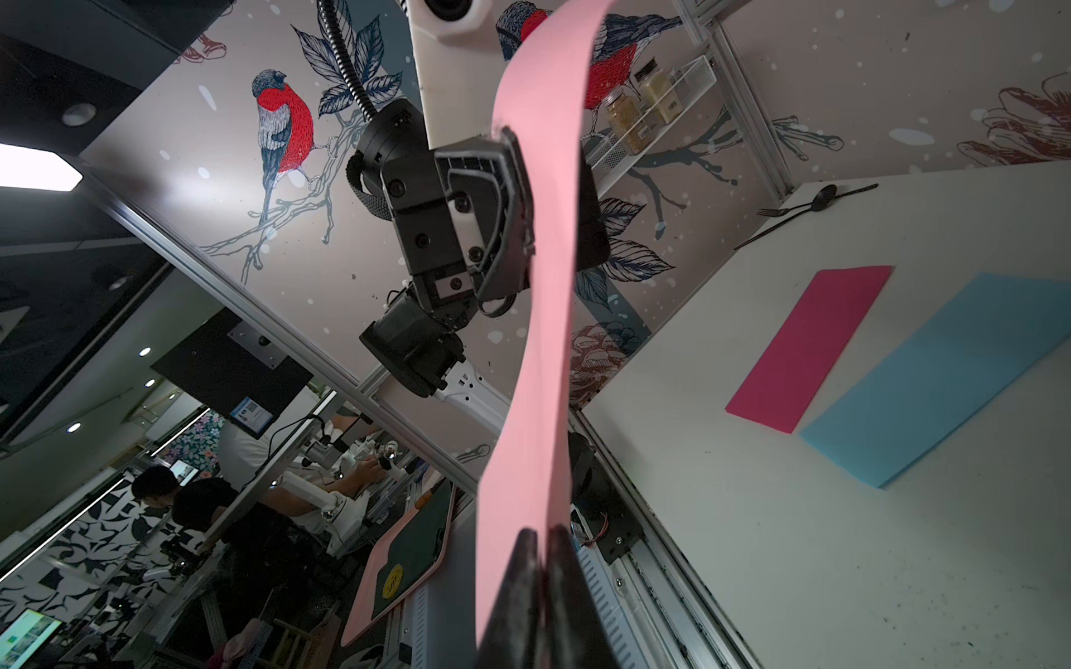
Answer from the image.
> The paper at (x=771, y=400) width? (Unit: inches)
3.9 inches
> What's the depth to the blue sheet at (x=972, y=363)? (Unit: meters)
It's roughly 0.419 meters from the lens.
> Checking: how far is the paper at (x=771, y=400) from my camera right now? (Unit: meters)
Approximately 0.557 meters.
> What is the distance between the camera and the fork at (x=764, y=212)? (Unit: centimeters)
Close to 86.4 centimeters.
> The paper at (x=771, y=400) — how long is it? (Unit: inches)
I'd guess 11.6 inches.
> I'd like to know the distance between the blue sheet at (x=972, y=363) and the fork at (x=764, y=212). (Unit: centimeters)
It's about 53.1 centimeters.
